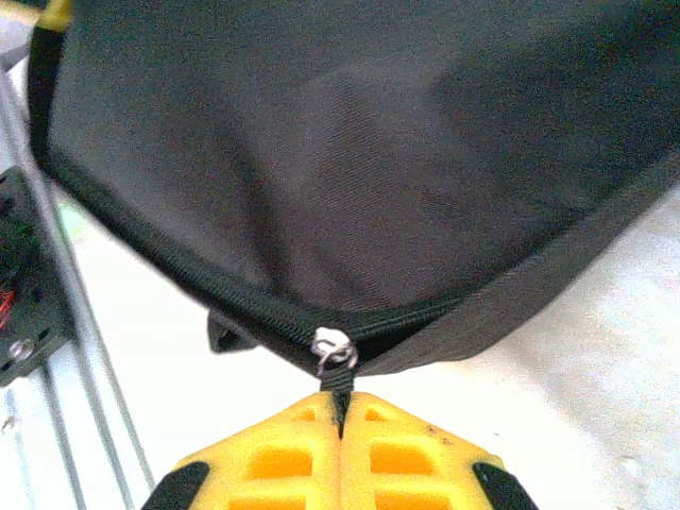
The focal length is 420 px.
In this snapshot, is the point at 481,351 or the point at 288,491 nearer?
the point at 288,491

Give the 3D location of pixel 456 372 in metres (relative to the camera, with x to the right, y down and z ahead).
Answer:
(0.055, 0.054, 0.198)

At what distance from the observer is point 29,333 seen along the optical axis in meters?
0.294

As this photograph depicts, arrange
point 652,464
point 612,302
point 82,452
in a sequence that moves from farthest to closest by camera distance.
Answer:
point 82,452
point 612,302
point 652,464

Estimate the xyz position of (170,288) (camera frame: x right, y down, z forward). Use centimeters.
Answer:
(-11.2, 1.9, 27.6)

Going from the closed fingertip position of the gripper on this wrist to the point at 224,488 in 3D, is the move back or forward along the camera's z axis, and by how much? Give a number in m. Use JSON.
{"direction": "back", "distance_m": 0.036}

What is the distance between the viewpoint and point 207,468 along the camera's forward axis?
0.204ft

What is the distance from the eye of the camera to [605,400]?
0.573 ft

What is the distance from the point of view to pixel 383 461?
2.79 inches

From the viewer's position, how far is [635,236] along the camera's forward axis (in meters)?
0.193

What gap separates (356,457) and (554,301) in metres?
0.163

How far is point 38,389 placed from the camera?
0.285m

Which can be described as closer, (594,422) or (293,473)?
(293,473)

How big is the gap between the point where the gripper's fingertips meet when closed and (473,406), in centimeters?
11.9

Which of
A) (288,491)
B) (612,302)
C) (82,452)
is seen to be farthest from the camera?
(82,452)

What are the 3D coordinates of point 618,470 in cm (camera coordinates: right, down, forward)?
(11.1, 8.4, 16.5)

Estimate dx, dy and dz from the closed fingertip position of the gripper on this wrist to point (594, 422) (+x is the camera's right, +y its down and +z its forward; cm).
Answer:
(10.6, 3.3, 8.0)

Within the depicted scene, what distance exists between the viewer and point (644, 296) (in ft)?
0.600

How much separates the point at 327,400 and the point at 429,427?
0.022 meters

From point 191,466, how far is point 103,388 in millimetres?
247

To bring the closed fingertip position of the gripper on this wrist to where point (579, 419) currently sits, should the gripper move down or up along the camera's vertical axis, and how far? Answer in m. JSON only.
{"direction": "down", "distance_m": 0.032}

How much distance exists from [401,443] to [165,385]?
0.220 metres

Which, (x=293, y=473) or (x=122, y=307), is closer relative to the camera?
(x=293, y=473)

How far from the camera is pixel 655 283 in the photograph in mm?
183

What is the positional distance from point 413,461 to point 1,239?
35.4 centimetres

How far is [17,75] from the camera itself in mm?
455

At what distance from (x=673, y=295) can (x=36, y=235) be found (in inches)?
16.44
